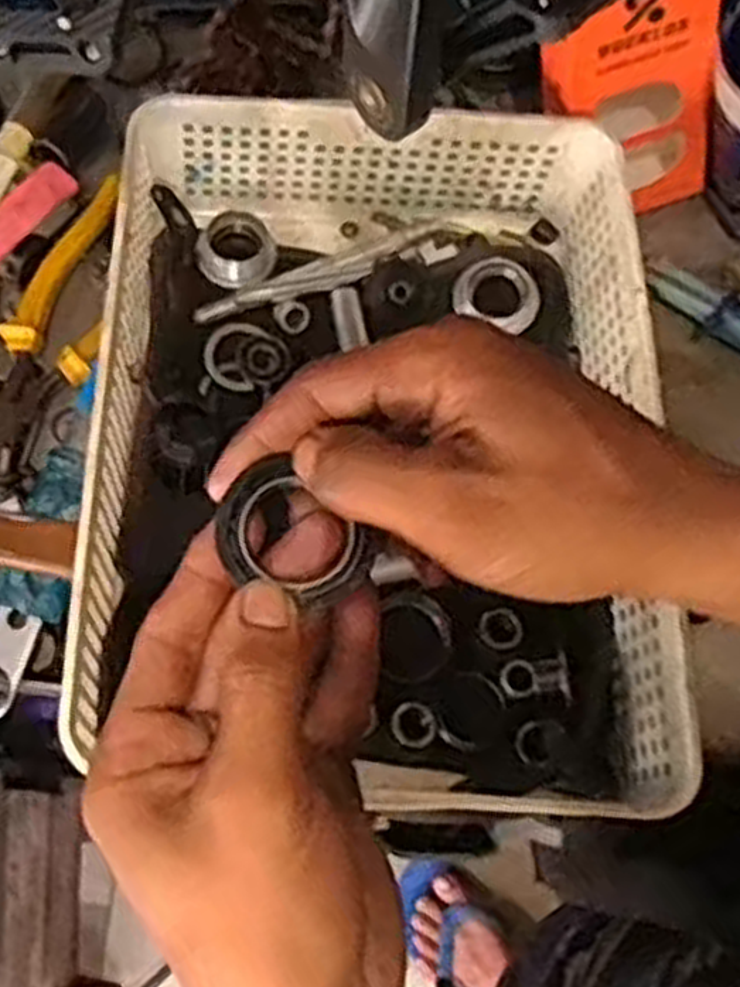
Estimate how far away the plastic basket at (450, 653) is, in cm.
52.2
